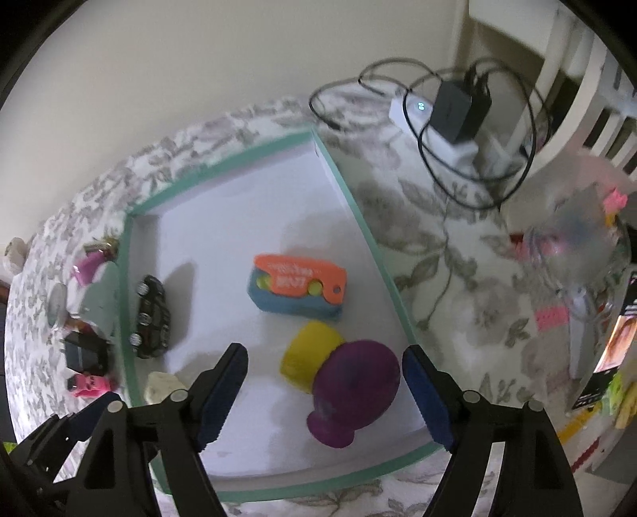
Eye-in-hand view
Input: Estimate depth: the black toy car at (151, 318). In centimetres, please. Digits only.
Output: 16.5
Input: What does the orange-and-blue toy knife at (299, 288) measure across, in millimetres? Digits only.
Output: 41
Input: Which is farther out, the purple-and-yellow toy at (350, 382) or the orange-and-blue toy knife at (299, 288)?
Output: orange-and-blue toy knife
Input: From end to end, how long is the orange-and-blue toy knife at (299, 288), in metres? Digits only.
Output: 0.069
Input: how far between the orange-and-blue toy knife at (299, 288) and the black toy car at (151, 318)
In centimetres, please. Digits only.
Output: 12.7
